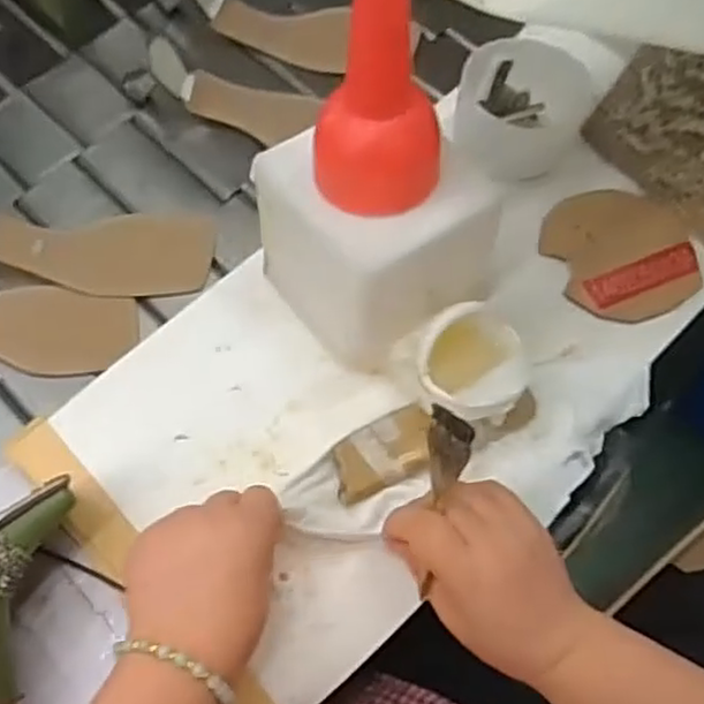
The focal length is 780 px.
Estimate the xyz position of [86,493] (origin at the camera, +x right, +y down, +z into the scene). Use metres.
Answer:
(-0.169, 0.090, 0.476)

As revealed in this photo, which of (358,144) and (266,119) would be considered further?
(266,119)

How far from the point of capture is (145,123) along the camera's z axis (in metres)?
0.71

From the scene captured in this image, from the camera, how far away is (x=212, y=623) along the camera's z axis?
37.9 cm

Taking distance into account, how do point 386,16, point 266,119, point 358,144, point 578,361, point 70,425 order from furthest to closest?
point 266,119 > point 578,361 > point 70,425 > point 358,144 > point 386,16

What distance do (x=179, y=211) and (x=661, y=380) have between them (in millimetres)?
927

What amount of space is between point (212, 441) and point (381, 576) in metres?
0.14

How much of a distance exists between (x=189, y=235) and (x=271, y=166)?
0.618 ft

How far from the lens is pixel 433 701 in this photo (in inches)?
23.40

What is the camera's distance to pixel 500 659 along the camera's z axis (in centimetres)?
42.5

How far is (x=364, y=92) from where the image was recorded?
41.3 cm

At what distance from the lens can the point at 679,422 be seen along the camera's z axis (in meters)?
1.28

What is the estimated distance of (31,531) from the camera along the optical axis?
0.41 m

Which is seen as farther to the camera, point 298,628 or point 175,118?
point 175,118

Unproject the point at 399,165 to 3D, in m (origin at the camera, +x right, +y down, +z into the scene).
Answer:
(0.024, -0.100, 0.447)

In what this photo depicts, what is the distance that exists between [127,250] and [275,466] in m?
0.24

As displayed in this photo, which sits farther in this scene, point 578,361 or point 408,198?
point 578,361

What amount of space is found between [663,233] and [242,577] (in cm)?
40.6

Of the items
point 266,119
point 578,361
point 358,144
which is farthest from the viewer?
point 266,119

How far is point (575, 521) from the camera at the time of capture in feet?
3.25

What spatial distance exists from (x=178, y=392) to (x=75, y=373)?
12.6cm

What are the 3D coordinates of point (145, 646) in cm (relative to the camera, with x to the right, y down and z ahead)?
(-10.2, 14.6, 36.5)

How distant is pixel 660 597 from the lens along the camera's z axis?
2.213 feet
